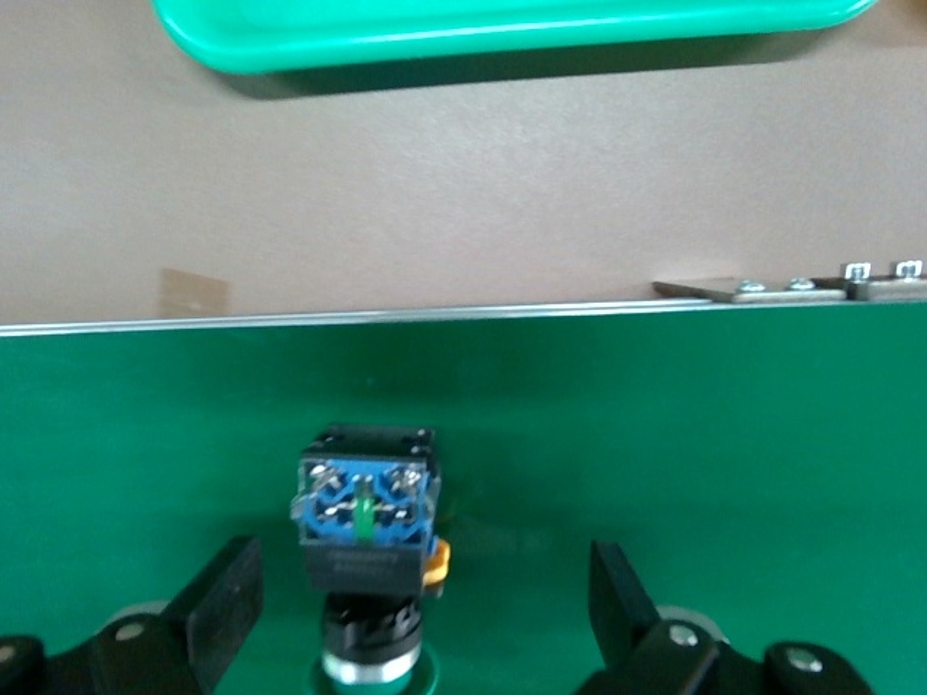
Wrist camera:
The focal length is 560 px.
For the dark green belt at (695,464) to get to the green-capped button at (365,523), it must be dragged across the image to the left.
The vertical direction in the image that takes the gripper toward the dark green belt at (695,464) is up.
